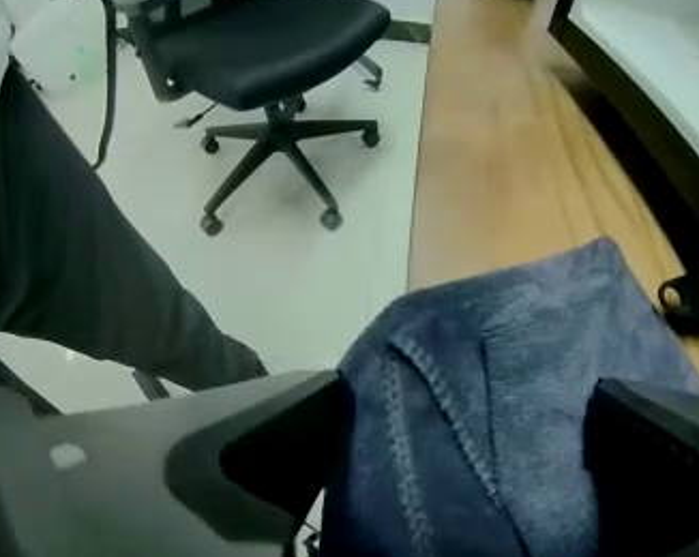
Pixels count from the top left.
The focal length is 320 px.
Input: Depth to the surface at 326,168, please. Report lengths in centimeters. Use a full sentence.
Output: The distance between the lens and the surface at 326,168 is 113.6 cm.
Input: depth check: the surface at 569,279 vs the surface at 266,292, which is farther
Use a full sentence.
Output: Between the surface at 569,279 and the surface at 266,292, the greater distance from the camera belongs to the surface at 266,292.
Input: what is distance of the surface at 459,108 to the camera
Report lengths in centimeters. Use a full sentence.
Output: The picture puts the surface at 459,108 at a depth of 16.3 cm.
